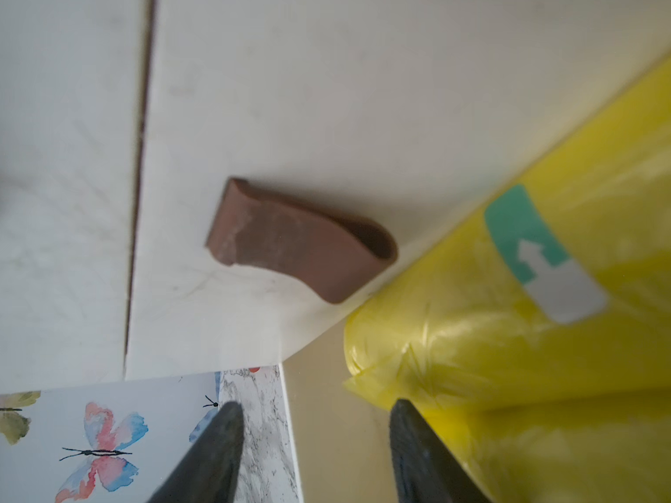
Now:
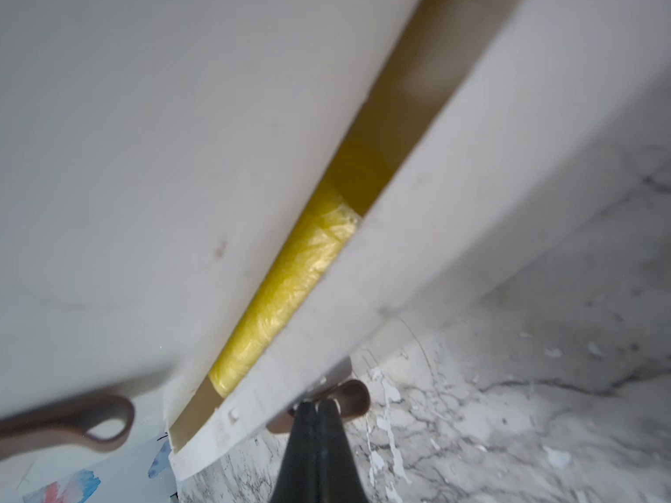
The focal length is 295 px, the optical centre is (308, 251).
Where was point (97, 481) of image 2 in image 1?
[146, 428]
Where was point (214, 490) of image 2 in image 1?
[265, 465]
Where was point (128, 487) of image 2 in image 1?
[170, 444]
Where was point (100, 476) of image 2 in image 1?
[148, 424]
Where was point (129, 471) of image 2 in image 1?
[174, 428]
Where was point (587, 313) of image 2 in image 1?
out of view
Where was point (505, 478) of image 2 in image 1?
out of view
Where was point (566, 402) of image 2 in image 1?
out of view
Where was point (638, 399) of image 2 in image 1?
out of view
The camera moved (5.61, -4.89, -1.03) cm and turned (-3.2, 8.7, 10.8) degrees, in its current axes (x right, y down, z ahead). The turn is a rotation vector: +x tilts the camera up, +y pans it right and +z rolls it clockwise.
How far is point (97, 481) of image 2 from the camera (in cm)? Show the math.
Same point in image 1: (146, 428)
Lens distortion: small, but non-square pixels can throw off triangulation
Depth ≈ 52.2 cm
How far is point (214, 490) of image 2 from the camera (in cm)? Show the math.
Same point in image 1: (265, 465)
Lens distortion: small, but non-square pixels can throw off triangulation
Depth ≈ 36.7 cm
